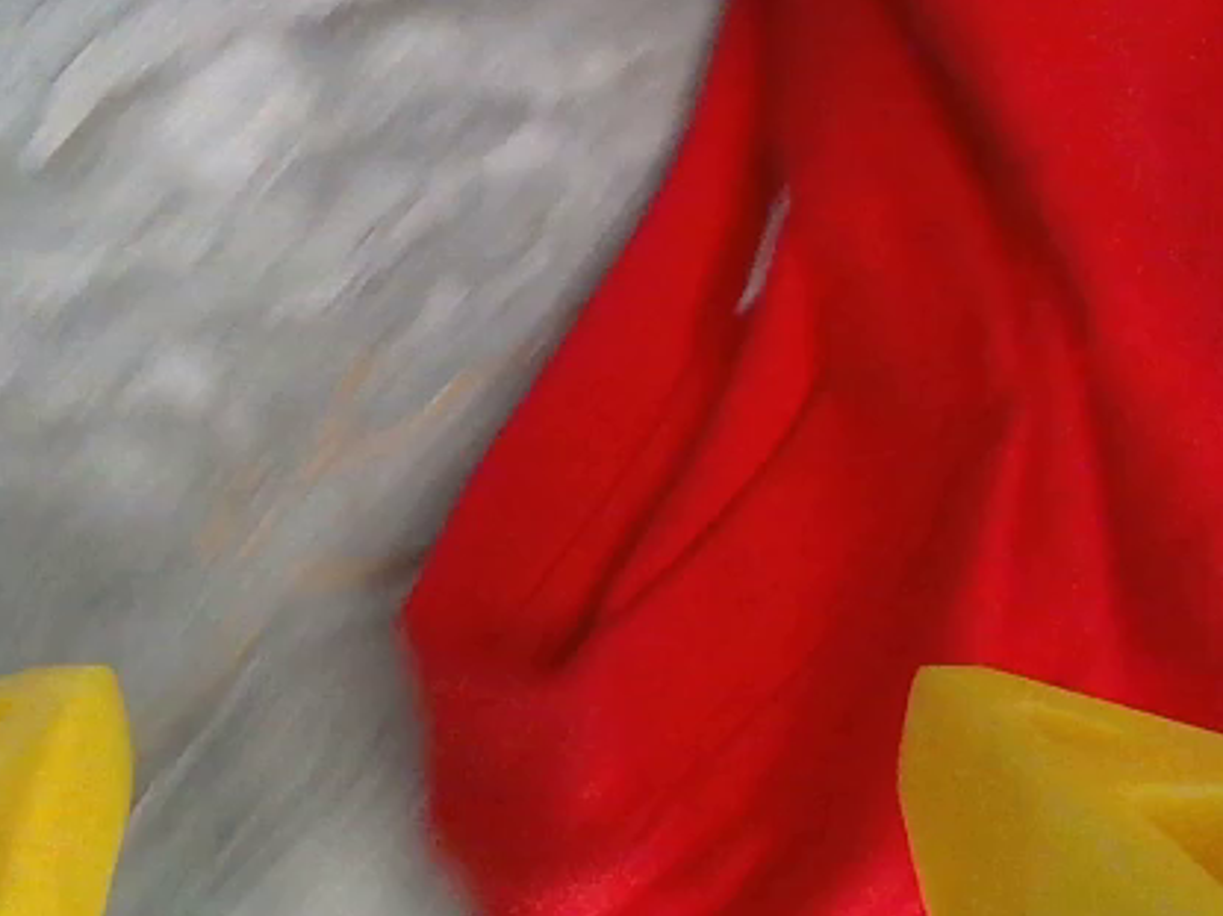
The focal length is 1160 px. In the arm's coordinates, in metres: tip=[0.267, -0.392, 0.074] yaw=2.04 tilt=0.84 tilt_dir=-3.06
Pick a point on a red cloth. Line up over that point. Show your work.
Red cloth: at (1062, 402)
Spot straight below the gripper: (342, 714)
Gap right in the image ~ 0.098 m
Gap up in the image ~ 0.042 m
Image right, in the arm's axes = (cos(yaw), sin(yaw)) = (cos(2.04), sin(2.04)) = (-0.452, 0.892)
Image up, in the arm's axes = (-sin(yaw), cos(yaw)) = (-0.892, -0.452)
Move = gap right * image right + gap up * image up = 0.098 * (-0.452, 0.892) + 0.042 * (-0.892, -0.452) = (-0.082, 0.068) m
Target = tip + move = (0.267, -0.392) + (-0.082, 0.068) = (0.185, -0.324) m
Distance to move = sqrt((-0.082)**2 + 0.068**2) = 0.107 m
Already lined up (within 0.02 m)? 0.107 >= 0.02, so no
